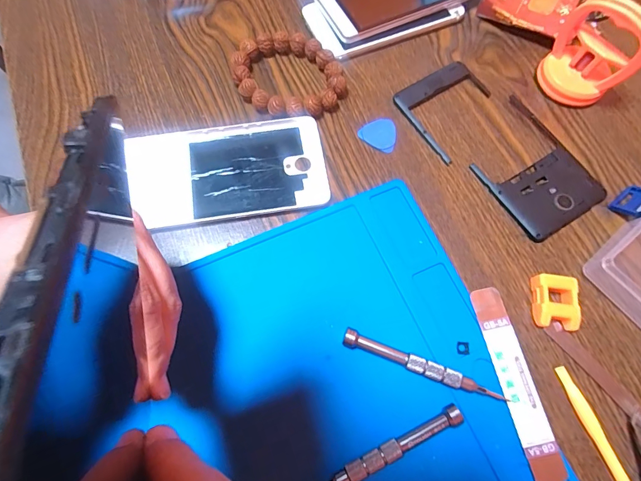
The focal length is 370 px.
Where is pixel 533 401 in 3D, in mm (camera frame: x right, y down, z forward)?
(129, 98, 229)

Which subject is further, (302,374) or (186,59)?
(186,59)

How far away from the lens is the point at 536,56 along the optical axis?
0.33 metres

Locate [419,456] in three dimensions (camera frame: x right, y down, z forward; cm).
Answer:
(5.7, 12.7, 21.9)

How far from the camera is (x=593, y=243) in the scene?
0.27 metres

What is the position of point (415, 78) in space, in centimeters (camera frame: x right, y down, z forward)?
(7.9, -13.6, 31.4)

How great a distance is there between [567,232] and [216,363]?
0.858 feet

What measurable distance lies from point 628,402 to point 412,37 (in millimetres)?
311

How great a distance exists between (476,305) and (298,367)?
124 mm

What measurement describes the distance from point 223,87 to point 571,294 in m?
0.30

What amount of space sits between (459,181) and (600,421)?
0.18m

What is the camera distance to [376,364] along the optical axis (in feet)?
0.77

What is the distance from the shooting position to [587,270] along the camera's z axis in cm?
26.0

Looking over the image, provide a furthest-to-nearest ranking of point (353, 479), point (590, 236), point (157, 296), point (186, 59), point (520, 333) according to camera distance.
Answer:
point (186, 59)
point (590, 236)
point (520, 333)
point (353, 479)
point (157, 296)

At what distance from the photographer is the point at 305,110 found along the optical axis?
0.943 feet

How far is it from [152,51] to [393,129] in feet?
0.71

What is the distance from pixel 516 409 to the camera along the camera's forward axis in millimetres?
226

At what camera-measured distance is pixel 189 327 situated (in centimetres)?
23.8

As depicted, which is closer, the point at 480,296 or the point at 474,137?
the point at 480,296

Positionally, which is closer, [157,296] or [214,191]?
[157,296]

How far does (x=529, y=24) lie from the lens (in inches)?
12.64

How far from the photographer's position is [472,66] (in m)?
0.32

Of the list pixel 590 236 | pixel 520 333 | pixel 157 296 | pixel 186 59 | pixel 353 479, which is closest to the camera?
pixel 157 296
